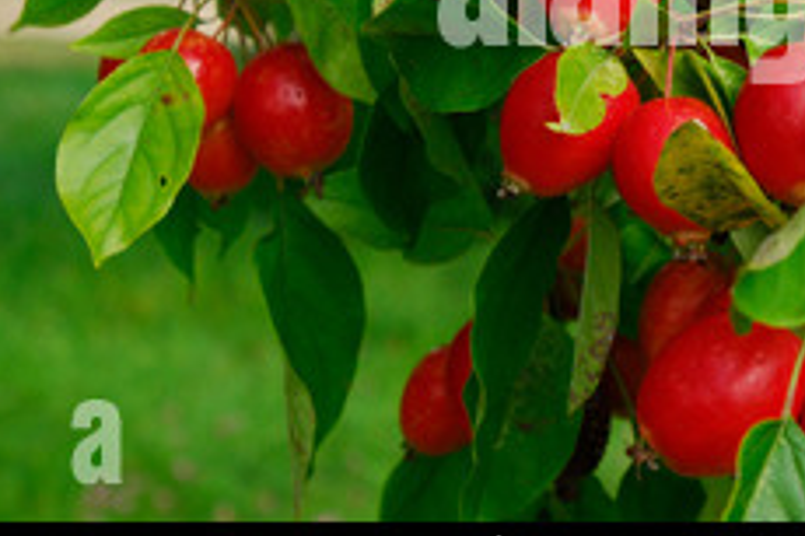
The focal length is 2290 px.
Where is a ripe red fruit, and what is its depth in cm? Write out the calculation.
Pixel: (719, 390)
Edges: (649, 443), (799, 338)
Size in the image = sqrt((799 - 649)^2 + (443 - 338)^2) = 183 px
Physical size ≈ 3.4 cm
Distance = focal length * physical size / size in the image = 2290 * 3.4 / 183 = 42.5 cm
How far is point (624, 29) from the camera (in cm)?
43.4
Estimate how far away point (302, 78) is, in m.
0.512
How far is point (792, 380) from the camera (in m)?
0.419
